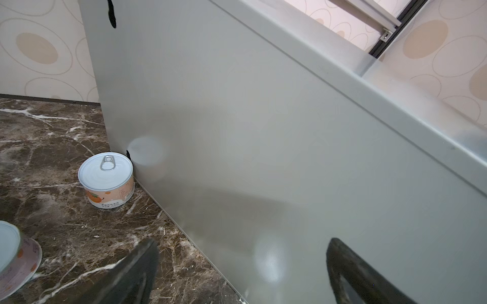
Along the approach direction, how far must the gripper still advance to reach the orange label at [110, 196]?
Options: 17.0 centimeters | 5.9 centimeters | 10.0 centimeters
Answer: 17.0 centimeters
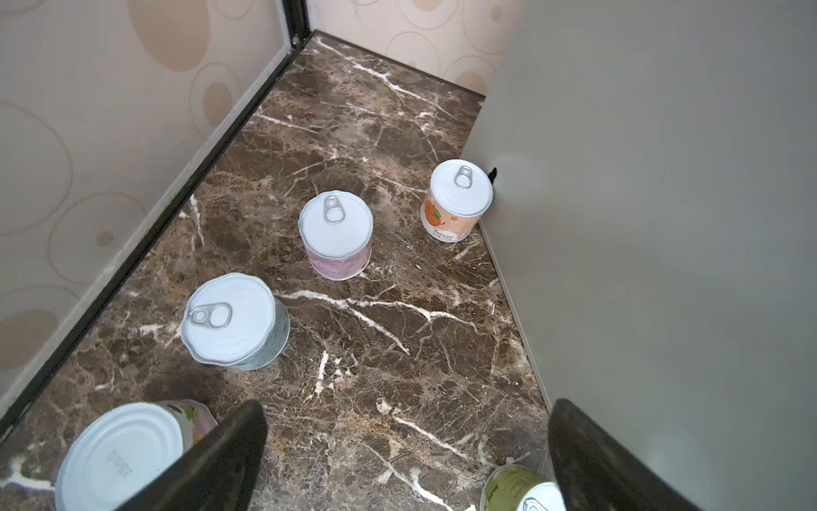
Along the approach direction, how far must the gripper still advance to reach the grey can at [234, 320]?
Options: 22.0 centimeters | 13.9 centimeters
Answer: 13.9 centimeters
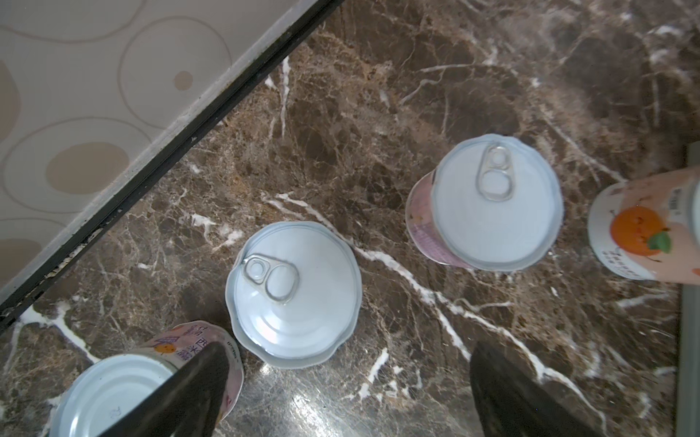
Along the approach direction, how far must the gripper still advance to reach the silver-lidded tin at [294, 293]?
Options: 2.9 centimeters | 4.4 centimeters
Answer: 4.4 centimeters
